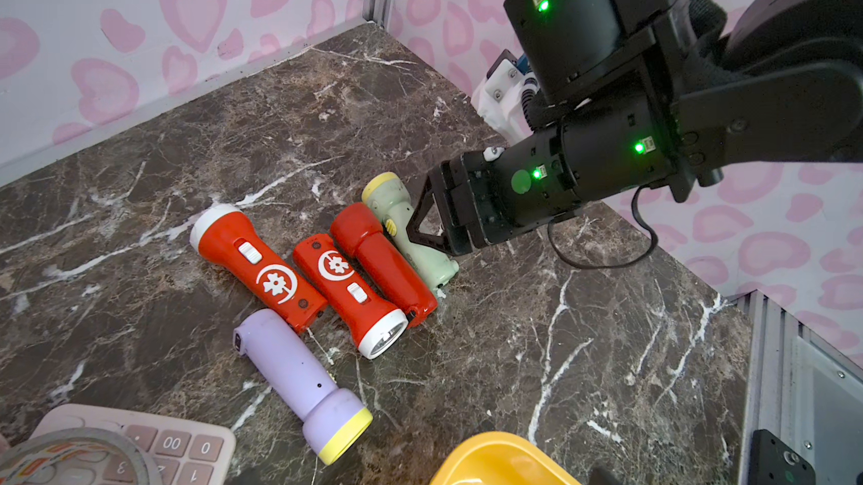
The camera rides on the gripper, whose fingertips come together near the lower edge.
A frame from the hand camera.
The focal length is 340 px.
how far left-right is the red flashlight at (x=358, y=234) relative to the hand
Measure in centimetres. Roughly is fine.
From here, 6 centimetres left.
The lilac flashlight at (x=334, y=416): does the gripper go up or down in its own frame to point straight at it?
Move down.
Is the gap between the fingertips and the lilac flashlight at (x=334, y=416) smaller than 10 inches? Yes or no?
Yes.
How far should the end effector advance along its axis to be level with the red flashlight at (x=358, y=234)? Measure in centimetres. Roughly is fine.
About 24 centimetres along the axis.
